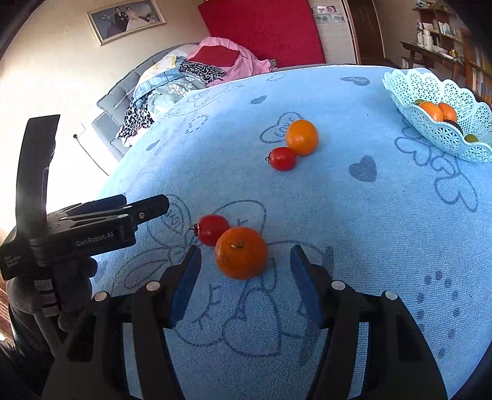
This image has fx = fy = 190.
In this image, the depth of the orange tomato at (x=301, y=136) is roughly 0.180 m.
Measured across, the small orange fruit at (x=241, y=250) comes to 0.037 m.
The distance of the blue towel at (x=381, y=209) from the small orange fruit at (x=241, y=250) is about 0.120 m.
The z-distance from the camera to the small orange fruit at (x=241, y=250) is 0.121 m.
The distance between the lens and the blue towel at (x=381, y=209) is 0.128 m.
